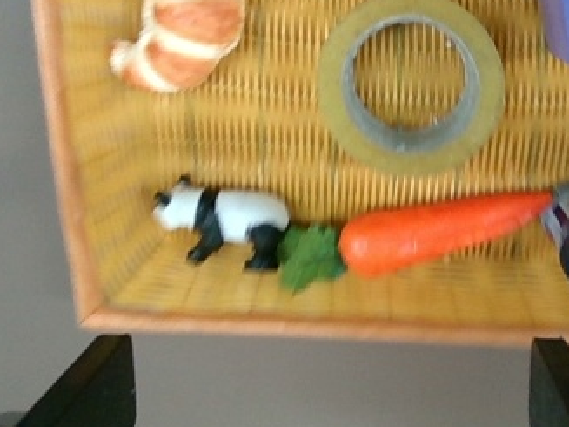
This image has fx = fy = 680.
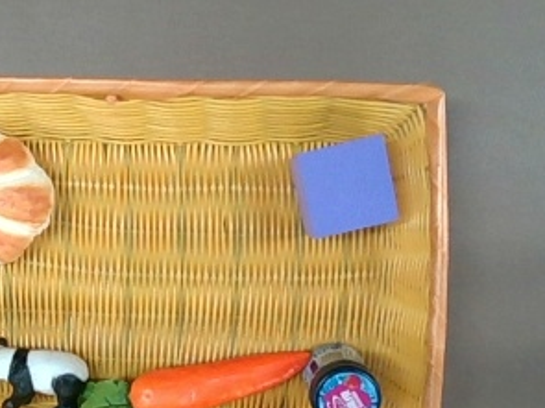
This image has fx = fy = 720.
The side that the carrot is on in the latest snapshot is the left.
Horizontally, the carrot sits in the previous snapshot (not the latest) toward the right.
